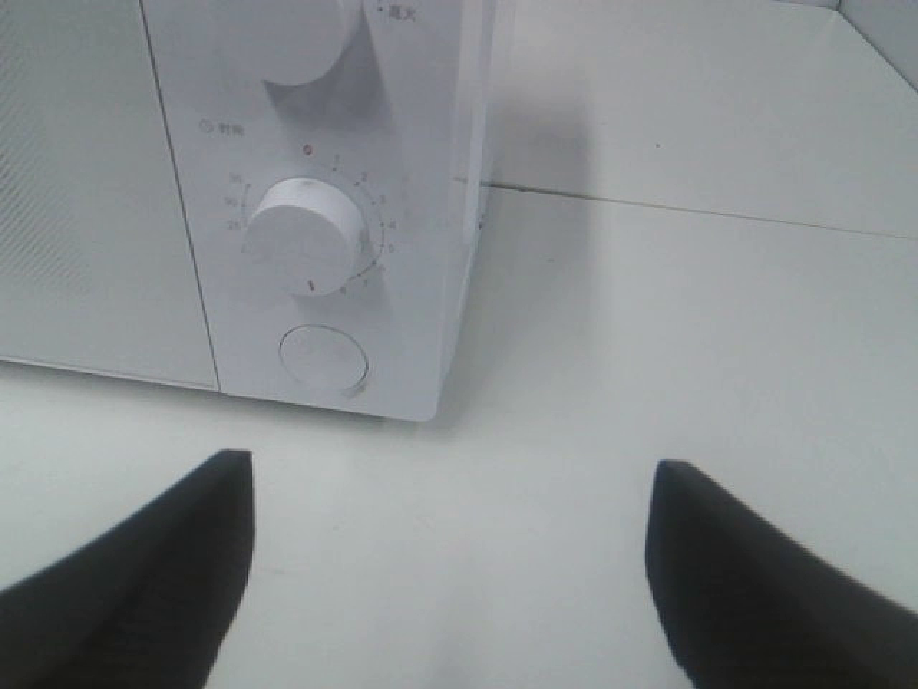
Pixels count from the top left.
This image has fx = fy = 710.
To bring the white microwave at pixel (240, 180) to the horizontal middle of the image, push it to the right.
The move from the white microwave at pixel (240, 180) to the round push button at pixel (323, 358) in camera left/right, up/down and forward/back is 1.9 cm to the right, 6.2 cm down and 4.4 cm forward.
